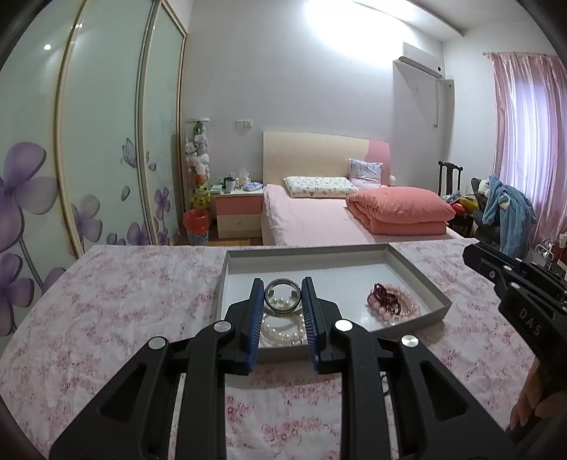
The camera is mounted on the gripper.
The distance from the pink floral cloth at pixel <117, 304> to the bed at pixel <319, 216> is 1.4 m.
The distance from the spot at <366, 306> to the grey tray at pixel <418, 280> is 0.1 m.
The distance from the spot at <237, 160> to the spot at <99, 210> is 1.6 m.
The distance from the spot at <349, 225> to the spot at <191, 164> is 1.5 m.
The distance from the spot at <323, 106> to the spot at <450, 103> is 2.1 m.
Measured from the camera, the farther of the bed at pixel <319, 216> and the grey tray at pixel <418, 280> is the bed.
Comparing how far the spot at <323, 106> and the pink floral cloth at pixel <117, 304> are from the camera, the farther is the spot at <323, 106>.
